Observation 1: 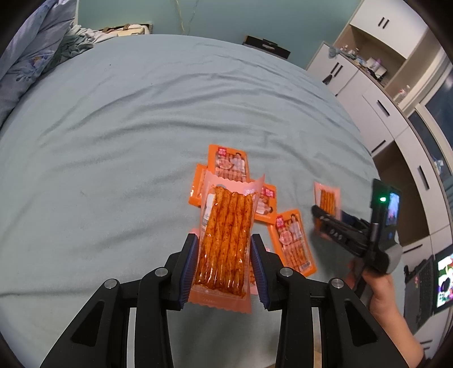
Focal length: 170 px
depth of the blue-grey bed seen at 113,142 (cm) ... 22.1
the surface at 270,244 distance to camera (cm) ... 22.6
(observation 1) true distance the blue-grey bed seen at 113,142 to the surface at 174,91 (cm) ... 16.5
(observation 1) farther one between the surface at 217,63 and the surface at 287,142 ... surface at 217,63
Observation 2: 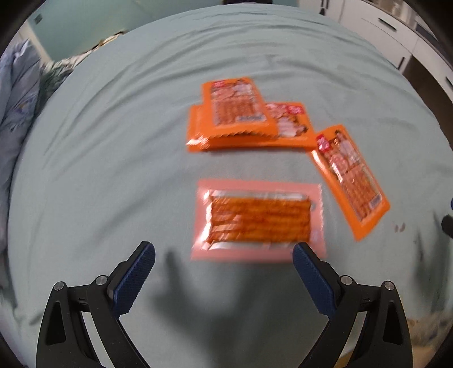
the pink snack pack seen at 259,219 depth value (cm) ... 13.1
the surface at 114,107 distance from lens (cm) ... 19.9
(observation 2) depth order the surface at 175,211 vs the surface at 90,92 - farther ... surface at 90,92
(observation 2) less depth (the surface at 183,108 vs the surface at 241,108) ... surface at 241,108
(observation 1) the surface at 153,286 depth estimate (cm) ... 6.5
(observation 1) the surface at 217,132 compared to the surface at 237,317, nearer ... surface at 237,317
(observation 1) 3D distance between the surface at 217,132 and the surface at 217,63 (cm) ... 30.8
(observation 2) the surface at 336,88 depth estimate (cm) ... 17.5
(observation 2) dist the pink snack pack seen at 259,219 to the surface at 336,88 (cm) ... 21.8
